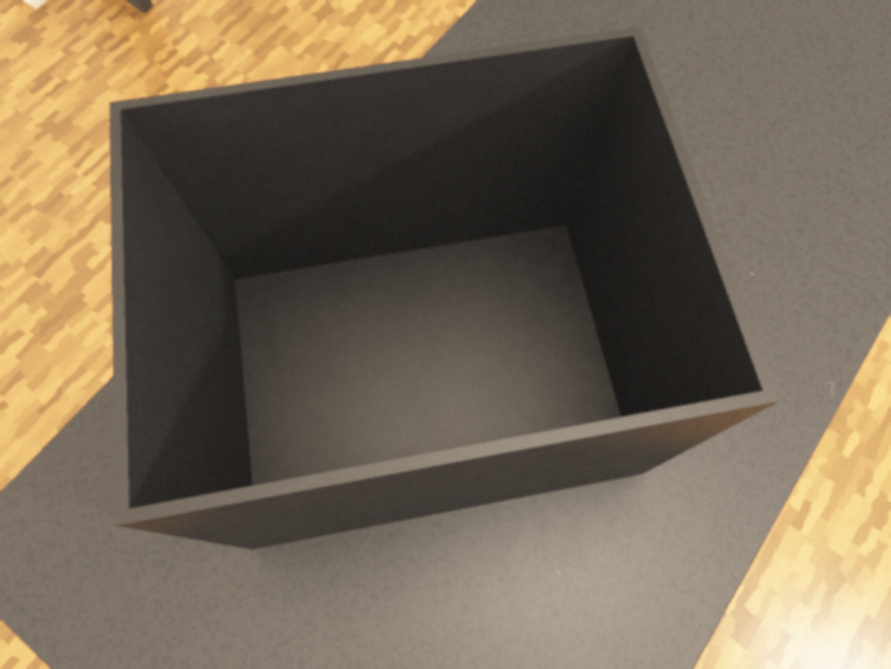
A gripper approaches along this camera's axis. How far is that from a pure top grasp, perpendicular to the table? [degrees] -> 20
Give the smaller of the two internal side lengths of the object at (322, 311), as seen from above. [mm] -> 265
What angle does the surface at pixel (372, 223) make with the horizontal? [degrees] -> 90
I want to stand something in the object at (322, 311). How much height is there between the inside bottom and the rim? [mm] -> 267
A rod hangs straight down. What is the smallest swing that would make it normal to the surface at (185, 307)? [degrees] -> 90
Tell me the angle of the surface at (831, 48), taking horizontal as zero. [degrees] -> 0
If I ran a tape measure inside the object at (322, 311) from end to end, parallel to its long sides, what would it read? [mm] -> 357
